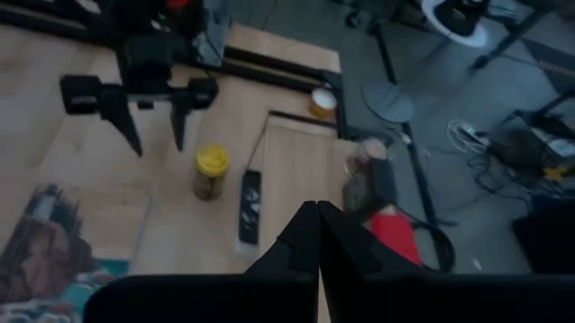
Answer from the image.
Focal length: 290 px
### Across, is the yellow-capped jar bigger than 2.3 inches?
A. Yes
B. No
B

